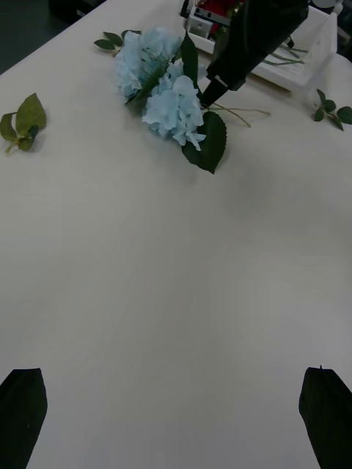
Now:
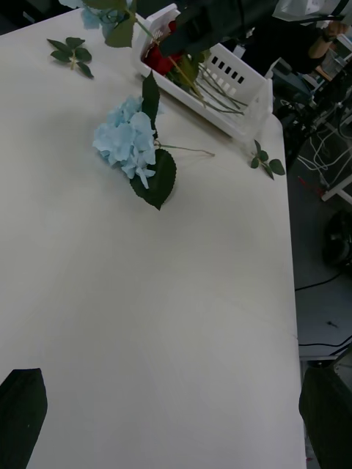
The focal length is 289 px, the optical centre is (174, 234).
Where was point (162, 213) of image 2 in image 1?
[217, 178]
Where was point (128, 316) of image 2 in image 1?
[187, 275]
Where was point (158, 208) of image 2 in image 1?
[212, 172]
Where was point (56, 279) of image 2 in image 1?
[119, 244]
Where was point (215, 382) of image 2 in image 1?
[279, 339]
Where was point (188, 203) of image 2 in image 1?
[243, 165]
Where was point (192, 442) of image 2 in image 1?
[256, 392]
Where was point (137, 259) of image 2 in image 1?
[193, 222]
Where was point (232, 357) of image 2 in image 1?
[297, 316]
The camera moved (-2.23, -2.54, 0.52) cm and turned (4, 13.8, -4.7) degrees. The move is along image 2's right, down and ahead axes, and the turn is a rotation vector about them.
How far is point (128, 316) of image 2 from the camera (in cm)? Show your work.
Same point in image 1: (187, 275)
Lens distortion: small
Corrected for the turn = (187, 275) rotated by (-4, -13.8, 4.7) degrees = (112, 295)
Disparity in y = 295 - 316 = -21 px
Pixels from centre = 295 - 234 = 61 px
Depth = (focal length * move down - pixels from centre * move ahead) / disparity = (289 * (-2.54) - 61 * 0.52) / (-21) = (-734.06 - 31.72) / (-21) = -765.78 / (-21) = 36.5 cm
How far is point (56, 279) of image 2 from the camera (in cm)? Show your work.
Same point in image 1: (119, 244)
Lens distortion: small
Corrected for the turn = (119, 244) rotated by (-4, -13.8, 4.7) degrees = (40, 258)
Disparity in y = 258 - 279 = -21 px
Pixels from centre = 258 - 234 = 24 px
Depth = (focal length * move down - pixels from centre * move ahead) / disparity = (289 * (-2.54) - 24 * 0.52) / (-21) = (-734.06 - 12.48) / (-21) = -746.54 / (-21) = 35.5 cm
